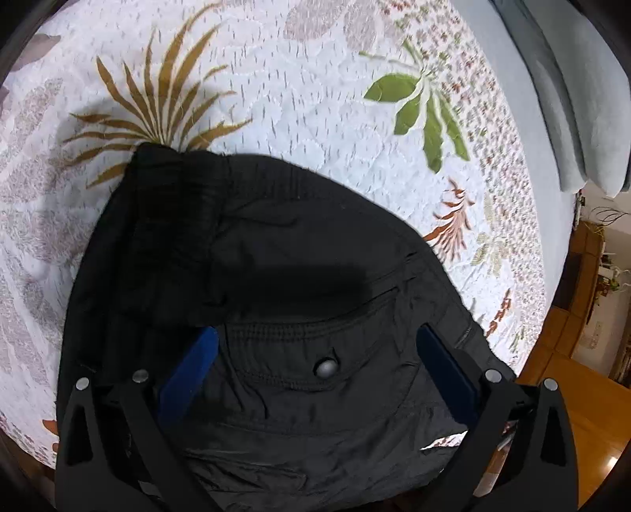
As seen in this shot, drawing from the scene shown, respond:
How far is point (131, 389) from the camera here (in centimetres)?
5.4

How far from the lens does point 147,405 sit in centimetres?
5.1

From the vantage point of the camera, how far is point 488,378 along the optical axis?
0.210 ft

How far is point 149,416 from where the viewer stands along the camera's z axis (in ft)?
0.153

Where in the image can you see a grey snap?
(326,368)

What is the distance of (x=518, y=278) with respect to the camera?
0.779ft
